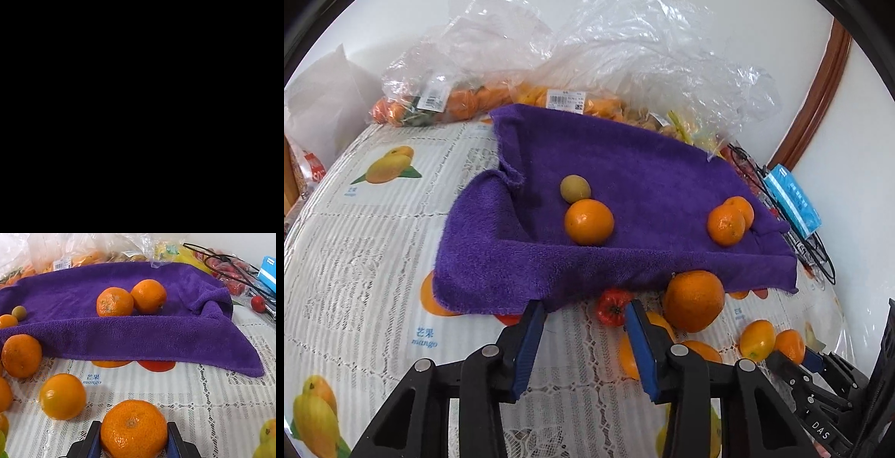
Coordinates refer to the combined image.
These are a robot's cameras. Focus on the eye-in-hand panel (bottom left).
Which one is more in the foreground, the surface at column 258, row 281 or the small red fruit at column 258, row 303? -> I'd say the small red fruit at column 258, row 303.
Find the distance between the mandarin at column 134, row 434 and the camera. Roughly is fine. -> Depth: 9 cm.
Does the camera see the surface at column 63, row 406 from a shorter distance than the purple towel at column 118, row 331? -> yes
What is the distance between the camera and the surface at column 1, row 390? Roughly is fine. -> Somewhere near 12 cm.
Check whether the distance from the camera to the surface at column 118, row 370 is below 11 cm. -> no
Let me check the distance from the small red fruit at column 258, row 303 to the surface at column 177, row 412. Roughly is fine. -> It's about 24 cm.
